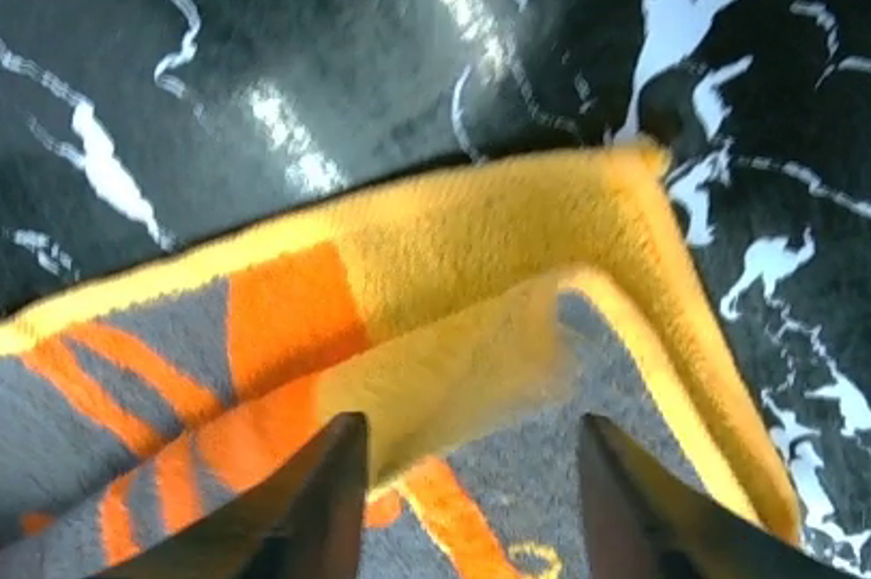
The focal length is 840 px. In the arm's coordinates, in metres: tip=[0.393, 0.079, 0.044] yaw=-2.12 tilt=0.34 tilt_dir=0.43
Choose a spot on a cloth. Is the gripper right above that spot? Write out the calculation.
Cloth: pixel (475, 307)
Spot straight below the gripper: (504, 348)
Gap right in the image ≈ -0.007 m
Gap up in the image ≈ 0.004 m
Image right, in the arm's axes = (cos(yaw), sin(yaw)) = (cos(-2.12), sin(-2.12)) = (-0.522, -0.853)
Image up, in the arm's axes = (-sin(yaw), cos(yaw)) = (0.853, -0.522)
Move = gap right * image right + gap up * image up = -0.007 * (-0.522, -0.853) + 0.004 * (0.853, -0.522) = (0.007, 0.004) m
Goal = tip + move = (0.393, 0.079) + (0.007, 0.004) = (0.400, 0.083) m
Length of the move = sqrt(0.007^2 + 0.004^2) = 0.008 m
Lined up (within 0.02 m)? 0.008 < 0.02, so yes
